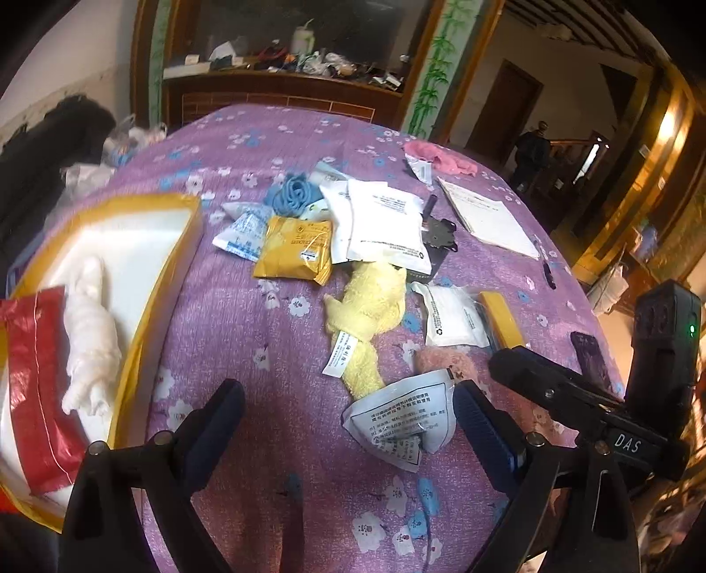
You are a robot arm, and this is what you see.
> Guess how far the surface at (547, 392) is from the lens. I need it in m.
Its depth is about 0.100 meters.
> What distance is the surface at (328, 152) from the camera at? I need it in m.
Roughly 0.449 meters from the viewpoint.
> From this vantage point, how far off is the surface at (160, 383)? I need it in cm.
The camera is 15.3 centimeters from the surface at (160, 383).
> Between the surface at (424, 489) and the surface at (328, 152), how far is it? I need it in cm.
approx 51.6 centimeters
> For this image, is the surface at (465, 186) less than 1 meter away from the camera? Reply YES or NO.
YES.
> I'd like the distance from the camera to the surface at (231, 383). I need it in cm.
I'd estimate 10.1 centimeters.
